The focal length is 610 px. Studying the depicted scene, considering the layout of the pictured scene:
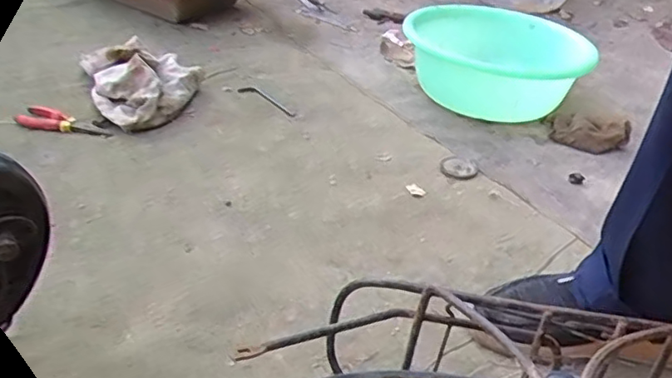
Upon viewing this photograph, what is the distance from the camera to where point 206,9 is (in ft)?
4.517

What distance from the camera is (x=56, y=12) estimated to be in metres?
1.303

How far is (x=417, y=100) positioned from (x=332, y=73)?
0.660ft

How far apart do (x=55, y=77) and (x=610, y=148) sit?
0.985 metres

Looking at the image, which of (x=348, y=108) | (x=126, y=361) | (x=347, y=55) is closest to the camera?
(x=126, y=361)

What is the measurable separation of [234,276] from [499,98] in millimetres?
686

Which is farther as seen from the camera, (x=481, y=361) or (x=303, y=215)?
(x=303, y=215)

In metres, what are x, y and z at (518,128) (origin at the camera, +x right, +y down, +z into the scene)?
(0.328, -0.108, 1.092)

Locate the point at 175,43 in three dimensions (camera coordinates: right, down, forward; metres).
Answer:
(-0.348, -0.314, 1.313)

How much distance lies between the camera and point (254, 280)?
715 mm

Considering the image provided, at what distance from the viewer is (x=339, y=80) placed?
1.247 m

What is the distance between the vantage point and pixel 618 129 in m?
1.054

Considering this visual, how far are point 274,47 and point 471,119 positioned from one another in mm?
479

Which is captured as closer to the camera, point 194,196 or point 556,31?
point 194,196

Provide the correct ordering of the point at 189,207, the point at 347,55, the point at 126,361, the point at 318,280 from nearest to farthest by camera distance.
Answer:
the point at 126,361 → the point at 318,280 → the point at 189,207 → the point at 347,55

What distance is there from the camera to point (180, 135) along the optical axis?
3.163 ft

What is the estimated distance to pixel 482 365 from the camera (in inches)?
25.09

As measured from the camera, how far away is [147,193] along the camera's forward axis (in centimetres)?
81.7

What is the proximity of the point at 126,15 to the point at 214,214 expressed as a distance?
0.773 metres

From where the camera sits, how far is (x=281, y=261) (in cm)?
74.9

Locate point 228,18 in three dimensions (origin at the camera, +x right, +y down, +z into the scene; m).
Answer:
(-0.253, -0.399, 1.425)

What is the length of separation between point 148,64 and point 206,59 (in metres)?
0.253

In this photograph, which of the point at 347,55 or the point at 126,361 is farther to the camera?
the point at 347,55
